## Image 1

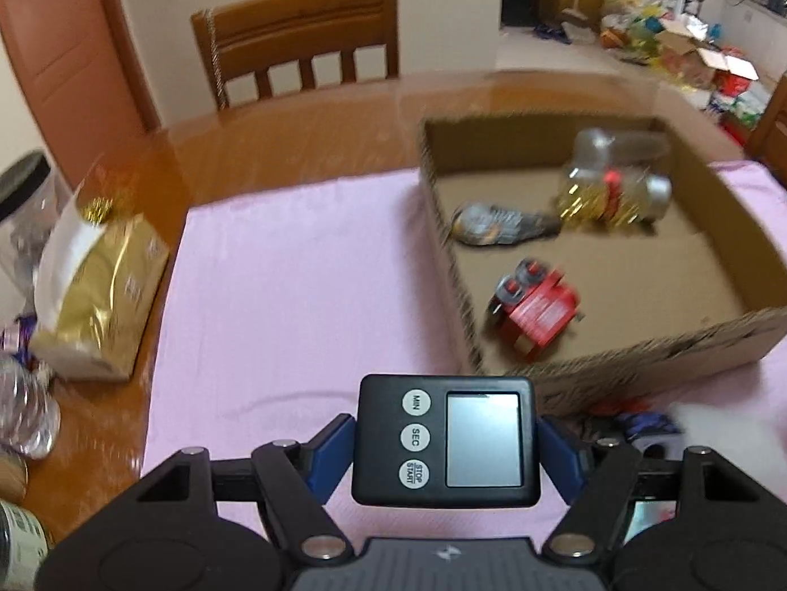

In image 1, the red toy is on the right.
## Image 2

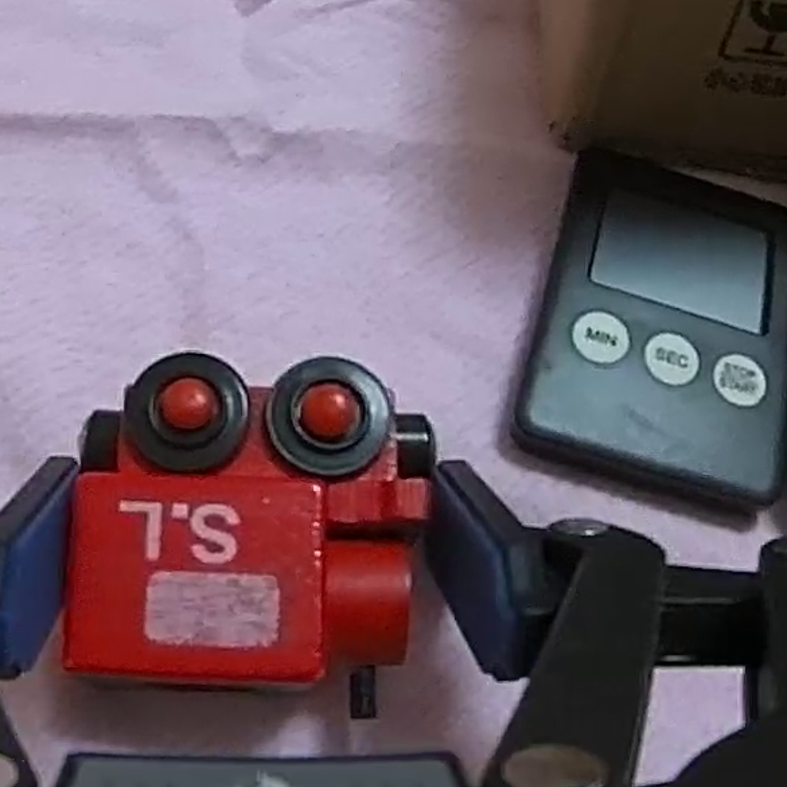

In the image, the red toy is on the left.
